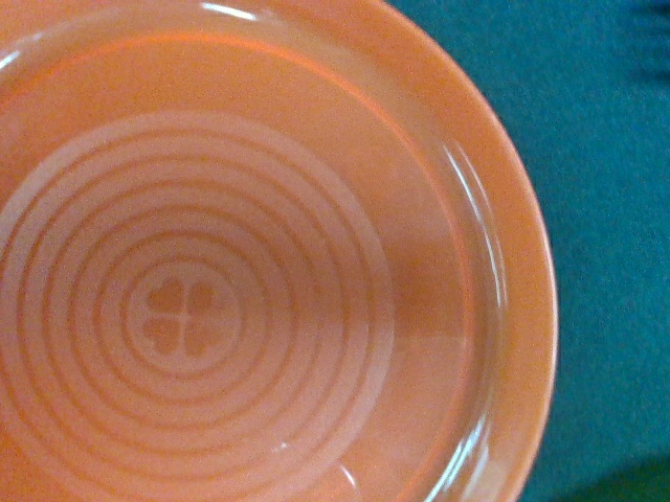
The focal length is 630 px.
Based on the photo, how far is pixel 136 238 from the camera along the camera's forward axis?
17.0 centimetres

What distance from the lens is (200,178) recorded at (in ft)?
0.556

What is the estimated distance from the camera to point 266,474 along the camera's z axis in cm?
16.8

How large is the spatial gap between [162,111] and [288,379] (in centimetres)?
7.8

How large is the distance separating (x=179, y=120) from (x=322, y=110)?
3.8cm

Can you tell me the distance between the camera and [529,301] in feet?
0.505

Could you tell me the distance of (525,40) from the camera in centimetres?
16.9

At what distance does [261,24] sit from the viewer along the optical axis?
0.541 ft

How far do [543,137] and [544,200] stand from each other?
1.7cm

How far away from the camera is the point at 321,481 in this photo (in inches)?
6.60

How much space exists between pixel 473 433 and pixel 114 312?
3.87 inches

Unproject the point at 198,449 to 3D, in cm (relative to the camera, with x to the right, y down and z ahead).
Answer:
(-3.6, 5.2, 16.9)

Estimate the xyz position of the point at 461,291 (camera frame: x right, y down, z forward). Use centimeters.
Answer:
(3.2, 1.0, 16.5)

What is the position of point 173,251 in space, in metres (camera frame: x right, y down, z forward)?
(-0.043, 0.000, 0.170)

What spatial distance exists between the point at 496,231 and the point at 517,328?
0.080ft

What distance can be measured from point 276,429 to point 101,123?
0.307ft

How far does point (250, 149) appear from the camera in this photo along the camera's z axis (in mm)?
169

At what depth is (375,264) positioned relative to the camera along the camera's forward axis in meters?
0.168
